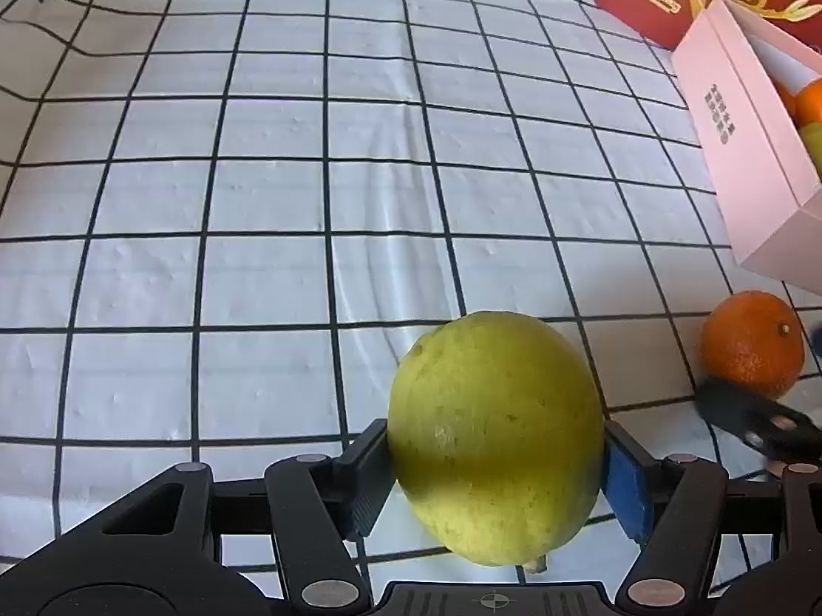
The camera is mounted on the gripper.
**Horizontally, relative to the white cloth at (270, 168), is the yellow-green lemon left or right in the picture?**
right

**Judging by the image, which way, down or up, should the white cloth at (270, 168) go to reach the yellow-green lemon?**
down

**If a person carried the yellow-green lemon to the white cloth at (270, 168), would they be moving it farther from the camera or closer to the camera?**
farther

**The yellow-green lemon narrower than 5 inches? Reply YES or NO.**
YES

